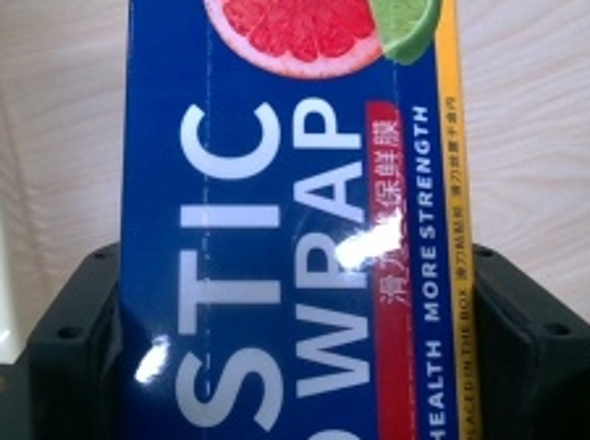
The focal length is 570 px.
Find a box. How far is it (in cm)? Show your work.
Pixel: (300, 420)
Opposite edges: (124, 243), (470, 243)
Size in the image = 470 − 124 = 346 px
True size ≈ 5.3 cm
Distance from the camera = focal length × true size ÷ size in the image = 570 × 5.3 ÷ 346 = 8.7 cm
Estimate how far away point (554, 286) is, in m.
0.358
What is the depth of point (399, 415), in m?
0.082
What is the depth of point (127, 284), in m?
0.085
